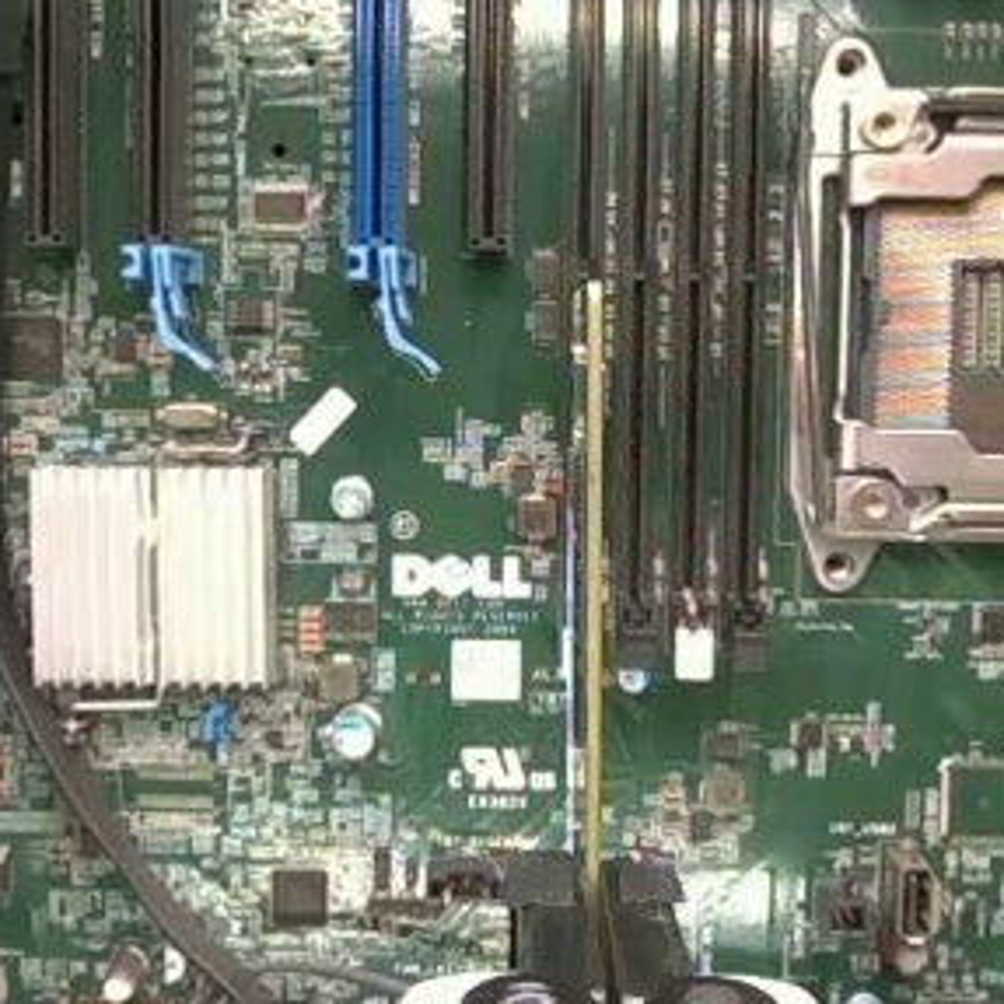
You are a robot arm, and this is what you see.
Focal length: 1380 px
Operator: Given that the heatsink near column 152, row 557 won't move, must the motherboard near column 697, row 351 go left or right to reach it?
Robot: Left
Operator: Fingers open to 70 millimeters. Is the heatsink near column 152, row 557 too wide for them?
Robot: No
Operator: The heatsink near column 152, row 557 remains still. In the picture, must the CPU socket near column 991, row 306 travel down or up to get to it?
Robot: Down
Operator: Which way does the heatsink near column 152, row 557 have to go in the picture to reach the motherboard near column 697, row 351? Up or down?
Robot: Up
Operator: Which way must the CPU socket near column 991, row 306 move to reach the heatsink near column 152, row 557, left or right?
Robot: Left
